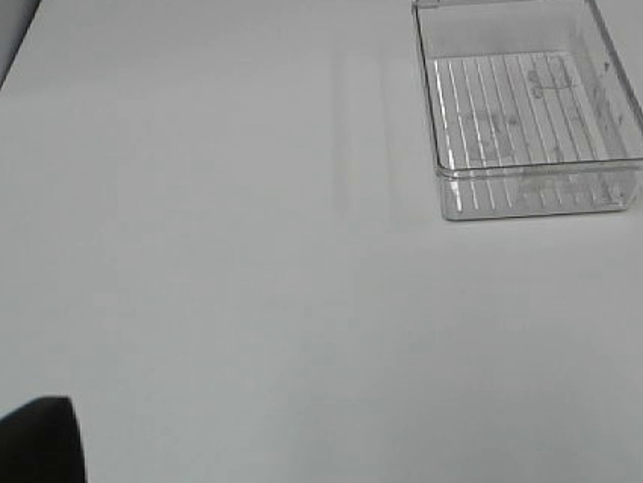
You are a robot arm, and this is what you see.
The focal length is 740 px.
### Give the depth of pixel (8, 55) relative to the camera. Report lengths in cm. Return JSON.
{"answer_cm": 60.2}

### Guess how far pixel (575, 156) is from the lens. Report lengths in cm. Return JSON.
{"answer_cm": 50.1}

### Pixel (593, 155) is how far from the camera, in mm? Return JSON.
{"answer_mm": 500}

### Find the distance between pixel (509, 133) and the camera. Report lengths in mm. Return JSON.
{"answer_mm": 521}

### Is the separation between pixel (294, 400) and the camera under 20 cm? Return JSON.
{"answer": false}

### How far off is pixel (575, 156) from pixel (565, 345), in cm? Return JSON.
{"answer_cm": 15.6}

